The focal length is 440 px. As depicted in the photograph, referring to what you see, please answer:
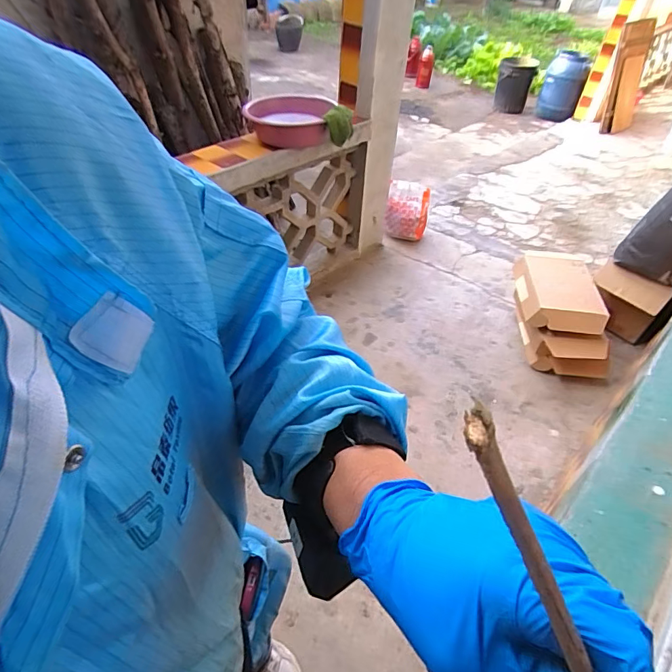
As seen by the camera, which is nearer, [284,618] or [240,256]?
[240,256]

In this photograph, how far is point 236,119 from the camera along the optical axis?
1963mm

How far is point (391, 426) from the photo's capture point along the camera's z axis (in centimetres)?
28.2

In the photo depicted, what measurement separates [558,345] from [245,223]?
170.1cm

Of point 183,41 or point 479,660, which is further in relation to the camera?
point 183,41

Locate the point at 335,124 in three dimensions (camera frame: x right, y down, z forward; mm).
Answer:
(-1, -714, 1482)

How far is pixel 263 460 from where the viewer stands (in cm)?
27.5

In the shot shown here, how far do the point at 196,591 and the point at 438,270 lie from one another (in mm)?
2167

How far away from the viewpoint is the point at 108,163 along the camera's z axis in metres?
0.191

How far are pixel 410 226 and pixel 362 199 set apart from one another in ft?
1.244

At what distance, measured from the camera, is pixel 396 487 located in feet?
0.751

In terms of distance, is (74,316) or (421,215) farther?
(421,215)

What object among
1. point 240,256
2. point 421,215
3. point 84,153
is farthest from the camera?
point 421,215

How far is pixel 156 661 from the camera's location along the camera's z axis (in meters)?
0.220

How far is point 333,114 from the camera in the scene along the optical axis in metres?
1.485

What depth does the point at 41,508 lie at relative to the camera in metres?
0.132

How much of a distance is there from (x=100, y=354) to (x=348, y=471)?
0.457 ft

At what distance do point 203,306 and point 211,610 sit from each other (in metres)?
0.206

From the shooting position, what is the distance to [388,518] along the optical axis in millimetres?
211

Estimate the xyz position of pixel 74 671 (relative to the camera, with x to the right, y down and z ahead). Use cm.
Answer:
(-10.3, 13.3, 17.4)

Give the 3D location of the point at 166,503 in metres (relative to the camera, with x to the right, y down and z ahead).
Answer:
(-0.081, 0.081, 0.212)

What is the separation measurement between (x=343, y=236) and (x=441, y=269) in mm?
535

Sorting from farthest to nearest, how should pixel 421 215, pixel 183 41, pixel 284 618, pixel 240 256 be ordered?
pixel 421 215, pixel 183 41, pixel 284 618, pixel 240 256
